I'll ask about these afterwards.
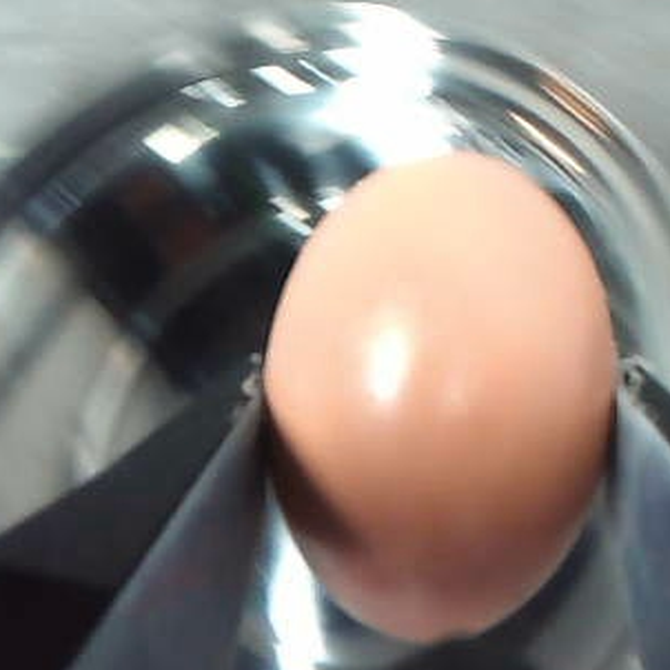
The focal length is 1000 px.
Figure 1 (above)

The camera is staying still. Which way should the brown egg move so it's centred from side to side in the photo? Left.
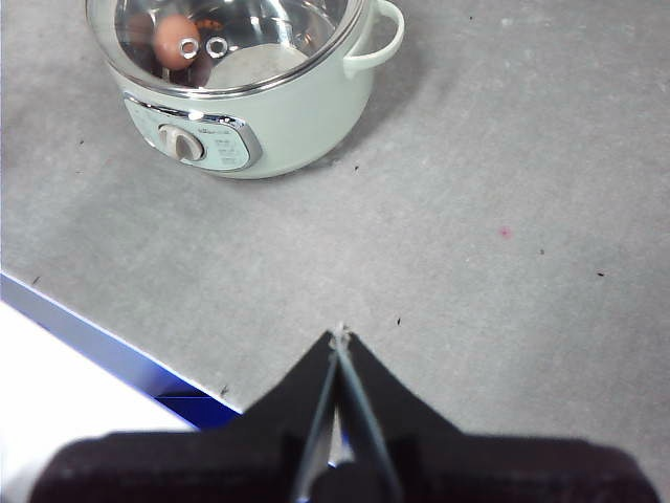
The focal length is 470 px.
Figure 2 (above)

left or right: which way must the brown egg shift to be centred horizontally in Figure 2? Right.
